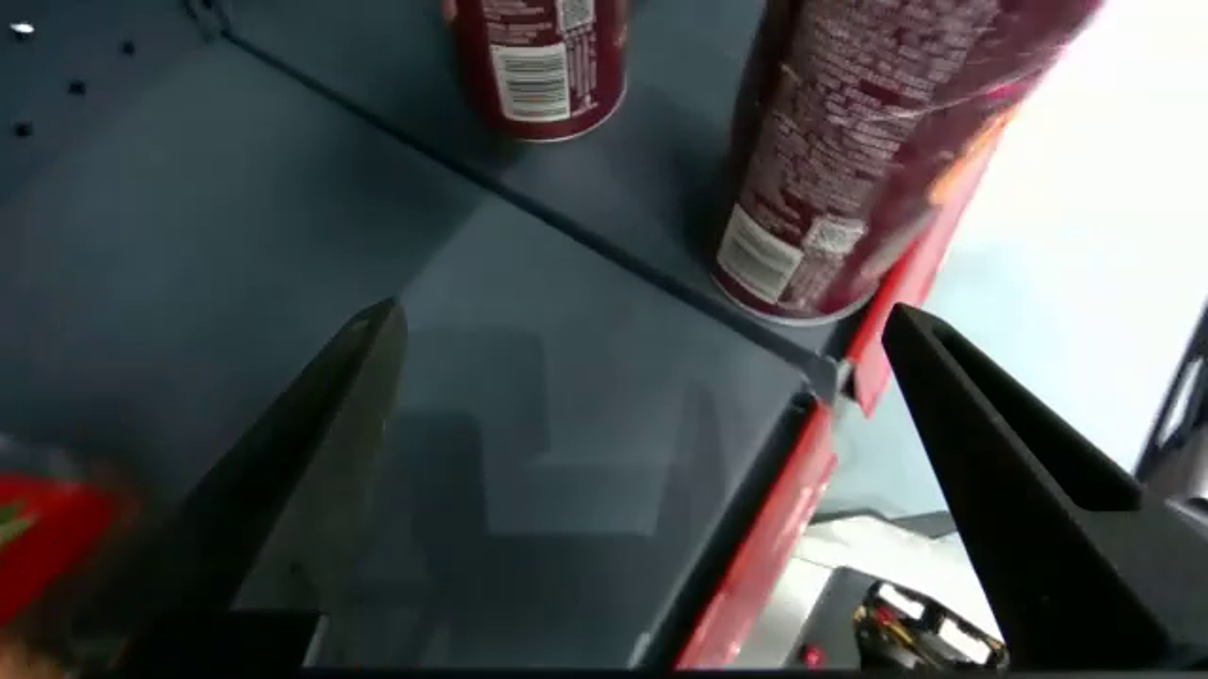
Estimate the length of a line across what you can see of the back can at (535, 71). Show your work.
True size ≈ 6.2 cm
Endpoints: (463, 71), (625, 71)
Size in the image = 625 - 463 = 162 px
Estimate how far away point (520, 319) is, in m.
0.222
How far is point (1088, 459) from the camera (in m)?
0.089
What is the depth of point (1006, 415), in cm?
10.3
